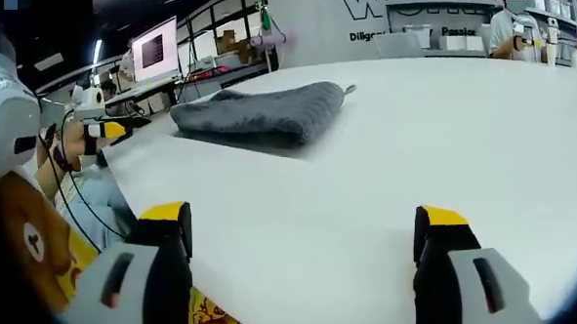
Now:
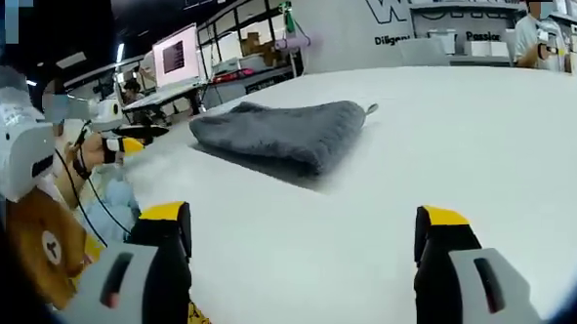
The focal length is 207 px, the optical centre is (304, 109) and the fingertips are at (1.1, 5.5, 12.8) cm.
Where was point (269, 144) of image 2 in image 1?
[254, 119]
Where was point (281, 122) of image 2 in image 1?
[263, 102]
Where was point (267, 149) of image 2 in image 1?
[251, 125]
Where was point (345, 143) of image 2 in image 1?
[327, 116]
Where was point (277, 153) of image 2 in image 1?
[262, 127]
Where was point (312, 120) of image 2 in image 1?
[294, 99]
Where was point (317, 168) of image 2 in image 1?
[302, 136]
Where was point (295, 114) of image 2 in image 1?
[276, 97]
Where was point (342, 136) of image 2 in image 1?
[325, 109]
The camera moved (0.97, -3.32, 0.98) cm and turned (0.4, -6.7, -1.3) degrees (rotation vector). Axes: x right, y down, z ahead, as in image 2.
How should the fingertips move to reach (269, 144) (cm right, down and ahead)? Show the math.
Match in image 1: (254, 119)
Lens distortion: small
Without the rotation = (254, 119) rotated by (-0.4, 6.7, 1.3) degrees = (279, 119)
Disparity in y = 119 − 144 = -25 px
Pixels from centre = 119 − 109 = 10 px
Depth = (focal length × move down − pixels from centre × move ahead) / disparity = (207 × (-3.32) − 10 × 0.98) / (-25) = (-687.24 − 9.8) / (-25) = -697.04 / (-25) = 27.9 cm
Right of the camera ≈ -4.7 cm
Down from the camera ≈ 4.9 cm
From the fingertips = (right, down, depth) − fingertips = (-4.7, 4.9, 27.9) − (1.1, 5.5, 12.8) = (-5.8, -0.6, 15.1) cm
If I closed now, would that point be between the fingertips? no
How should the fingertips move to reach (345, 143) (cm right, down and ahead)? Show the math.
Match in image 1: (327, 116)
Lens distortion: small
Without the rotation = (327, 116) rotated by (-0.4, 6.7, 1.3) degrees = (352, 118)
Disparity in y = 118 − 143 = -25 px
Pixels from centre = 118 − 109 = 9 px
Depth = (focal length × move down − pixels from centre × move ahead) / disparity = (207 × (-3.32) − 9 × 0.98) / (-25) = (-687.24 − 8.82) / (-25) = -696.06 / (-25) = 27.8 cm
Right of the camera ≈ 5.6 cm
Down from the camera ≈ 4.8 cm
From the fingertips = (right, down, depth) − fingertips = (5.6, 4.8, 27.8) − (1.1, 5.5, 12.8) = (4.5, -0.7, 15.0) cm
If I closed now, would that point be between the fingertips? no
